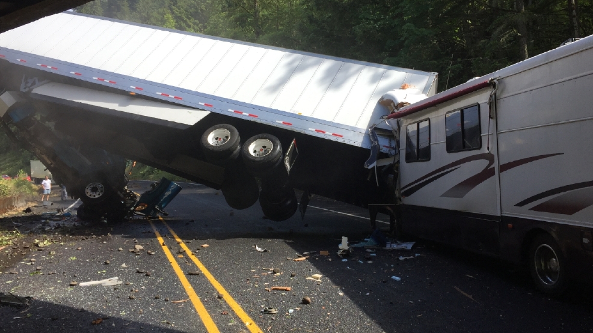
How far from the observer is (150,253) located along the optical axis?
26.2 feet

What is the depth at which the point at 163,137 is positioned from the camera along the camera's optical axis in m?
10.7

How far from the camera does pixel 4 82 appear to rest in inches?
447

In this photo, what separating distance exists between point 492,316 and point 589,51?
2830 millimetres

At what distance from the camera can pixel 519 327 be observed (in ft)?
14.3

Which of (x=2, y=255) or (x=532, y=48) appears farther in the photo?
(x=532, y=48)

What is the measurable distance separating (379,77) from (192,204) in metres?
11.0

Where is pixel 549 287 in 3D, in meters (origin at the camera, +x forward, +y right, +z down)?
(5.38, 2.84, 1.36)

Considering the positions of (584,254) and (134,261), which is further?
(134,261)

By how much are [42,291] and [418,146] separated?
6396 millimetres

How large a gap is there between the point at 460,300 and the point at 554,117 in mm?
2292

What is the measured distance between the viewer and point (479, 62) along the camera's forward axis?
1445 centimetres

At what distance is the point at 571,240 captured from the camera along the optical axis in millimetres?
4980

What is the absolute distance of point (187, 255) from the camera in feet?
25.8

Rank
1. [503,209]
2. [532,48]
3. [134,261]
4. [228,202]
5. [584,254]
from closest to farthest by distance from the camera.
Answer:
1. [584,254]
2. [503,209]
3. [134,261]
4. [228,202]
5. [532,48]

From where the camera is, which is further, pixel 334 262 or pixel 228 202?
pixel 228 202

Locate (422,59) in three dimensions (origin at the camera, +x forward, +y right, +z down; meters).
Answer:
(17.17, 4.50, -3.84)

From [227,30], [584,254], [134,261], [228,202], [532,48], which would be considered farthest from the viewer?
[227,30]

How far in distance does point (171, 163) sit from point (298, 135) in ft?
10.9

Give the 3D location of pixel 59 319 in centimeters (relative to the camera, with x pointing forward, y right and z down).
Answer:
(452, -223, 144)

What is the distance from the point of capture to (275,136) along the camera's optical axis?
9906 millimetres

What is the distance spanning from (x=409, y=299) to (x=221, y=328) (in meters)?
2.18

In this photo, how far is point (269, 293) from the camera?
5.50 meters
